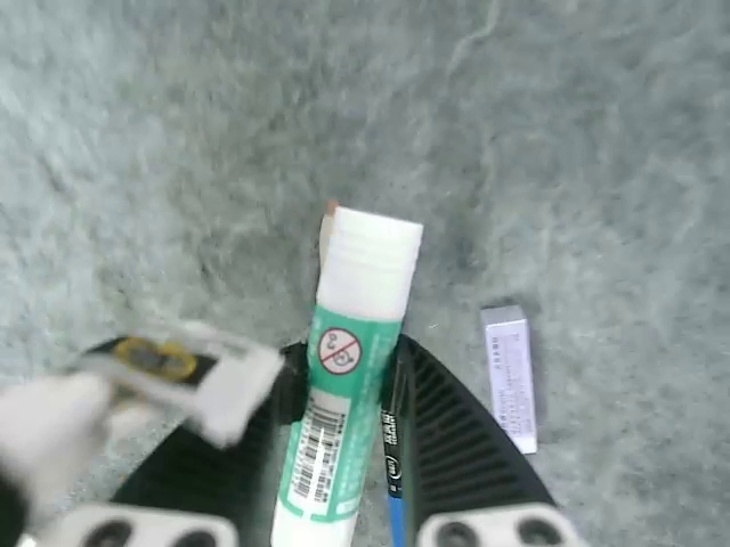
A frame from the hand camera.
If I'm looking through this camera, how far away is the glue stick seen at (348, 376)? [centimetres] 12.8 centimetres
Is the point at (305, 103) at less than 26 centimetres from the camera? yes
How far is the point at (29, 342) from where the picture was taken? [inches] 9.1 inches
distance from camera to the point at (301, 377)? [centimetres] 12.5 centimetres
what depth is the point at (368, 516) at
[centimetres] 23.9 centimetres
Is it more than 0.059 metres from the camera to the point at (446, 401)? yes
